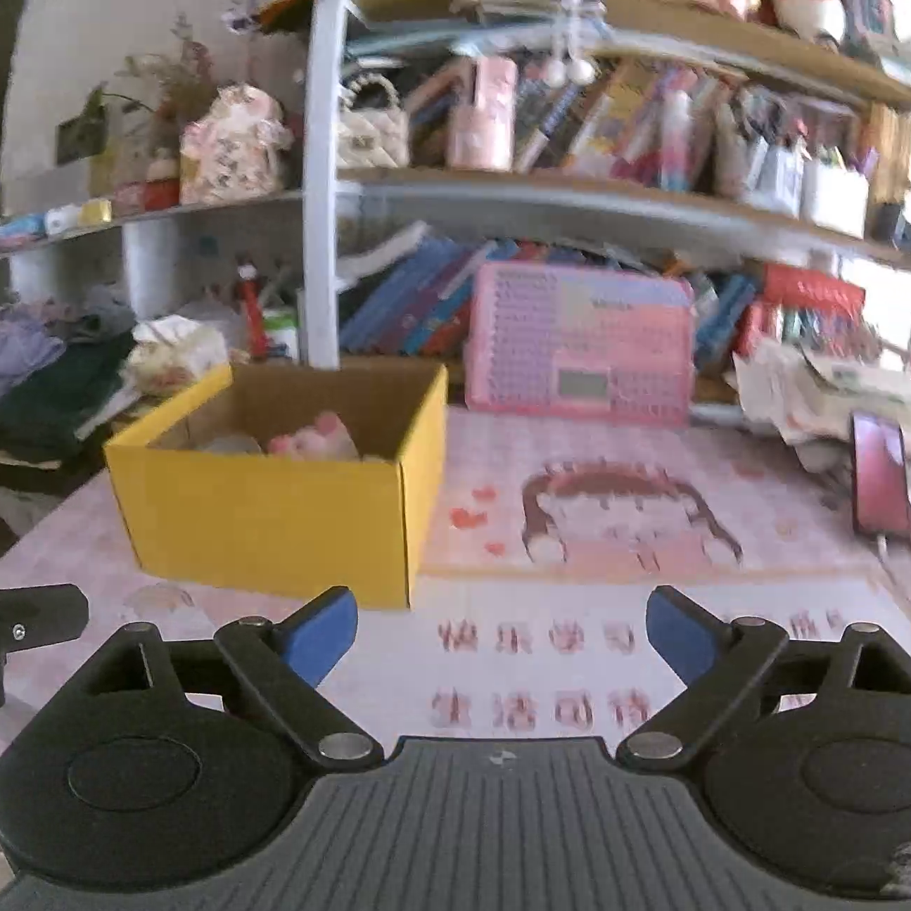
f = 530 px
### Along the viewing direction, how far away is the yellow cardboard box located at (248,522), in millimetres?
About 333 millimetres.

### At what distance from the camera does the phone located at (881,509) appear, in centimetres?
About 46.1 centimetres.

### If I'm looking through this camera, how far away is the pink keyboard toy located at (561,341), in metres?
About 0.708 metres.

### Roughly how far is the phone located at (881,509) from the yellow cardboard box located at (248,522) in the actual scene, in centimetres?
About 60.4 centimetres.

